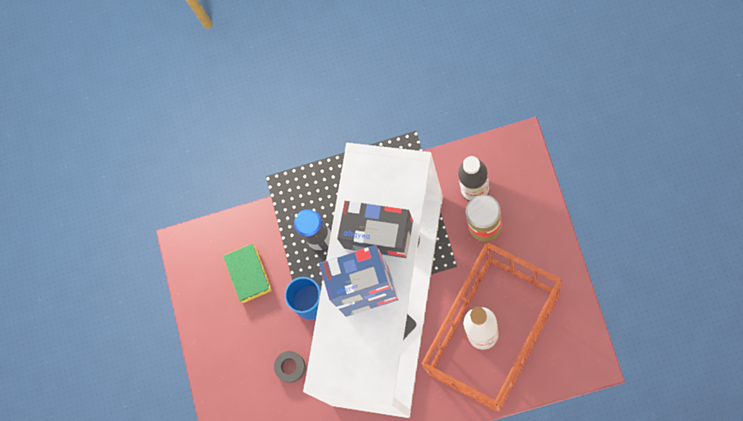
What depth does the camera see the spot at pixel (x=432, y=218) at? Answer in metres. 2.20 m
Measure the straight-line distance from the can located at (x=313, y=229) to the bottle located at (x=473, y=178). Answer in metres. 0.32 m
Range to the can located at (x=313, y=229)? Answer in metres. 2.11 m
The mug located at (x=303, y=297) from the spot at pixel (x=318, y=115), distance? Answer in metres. 0.99 m
